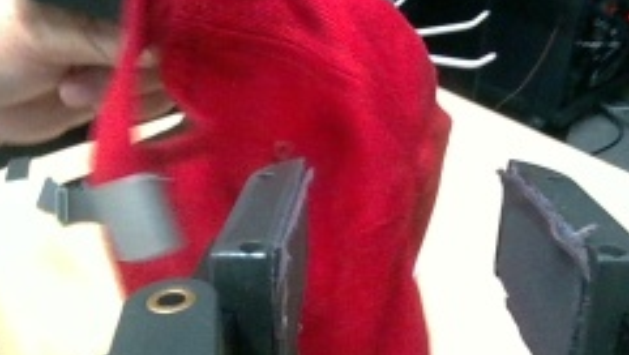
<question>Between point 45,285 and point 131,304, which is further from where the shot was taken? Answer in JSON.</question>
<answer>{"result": "point 45,285"}</answer>
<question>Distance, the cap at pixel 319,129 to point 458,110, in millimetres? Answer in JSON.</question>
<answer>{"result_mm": 614}</answer>
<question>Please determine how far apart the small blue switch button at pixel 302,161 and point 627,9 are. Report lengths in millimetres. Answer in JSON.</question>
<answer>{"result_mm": null}</answer>
